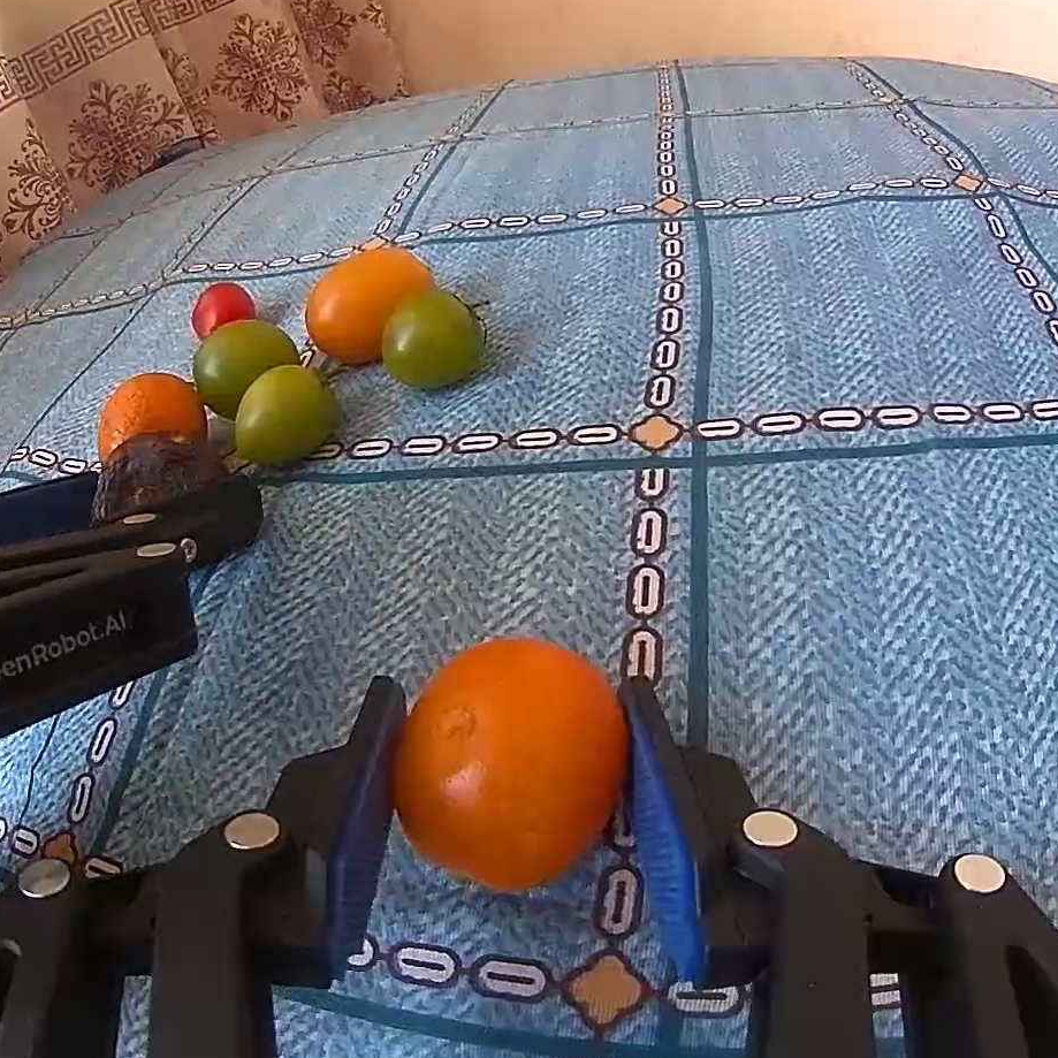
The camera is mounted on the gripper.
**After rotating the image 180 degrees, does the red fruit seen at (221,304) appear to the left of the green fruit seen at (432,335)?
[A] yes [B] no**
B

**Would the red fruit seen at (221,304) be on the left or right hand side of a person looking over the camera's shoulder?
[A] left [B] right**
A

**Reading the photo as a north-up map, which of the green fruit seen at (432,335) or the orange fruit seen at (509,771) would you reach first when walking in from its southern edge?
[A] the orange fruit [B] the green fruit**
A

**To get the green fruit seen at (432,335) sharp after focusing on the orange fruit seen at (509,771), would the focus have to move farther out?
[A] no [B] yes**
B

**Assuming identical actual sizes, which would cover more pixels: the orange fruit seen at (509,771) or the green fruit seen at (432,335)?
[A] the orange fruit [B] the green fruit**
A

